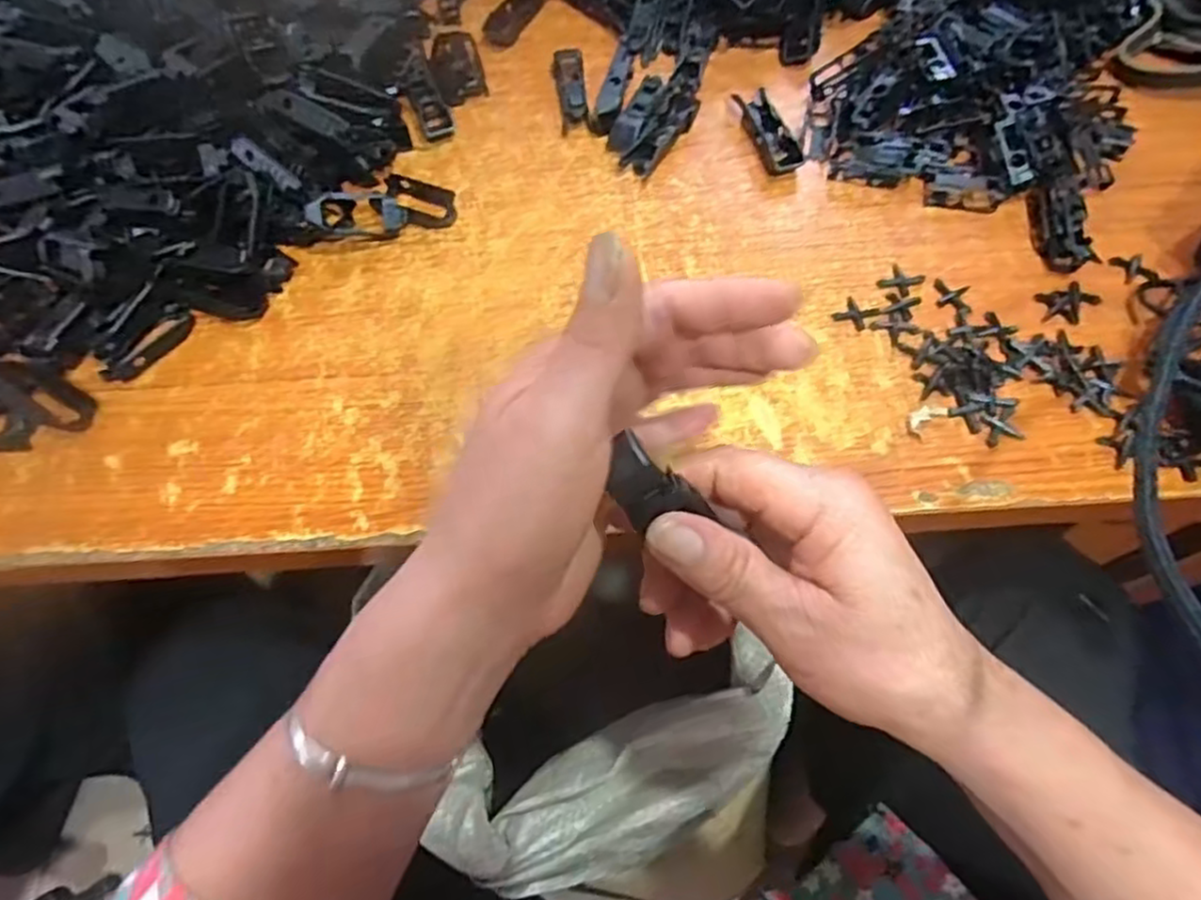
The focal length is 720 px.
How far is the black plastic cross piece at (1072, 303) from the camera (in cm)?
36.7
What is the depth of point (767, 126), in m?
0.41
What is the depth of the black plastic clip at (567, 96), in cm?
43.8
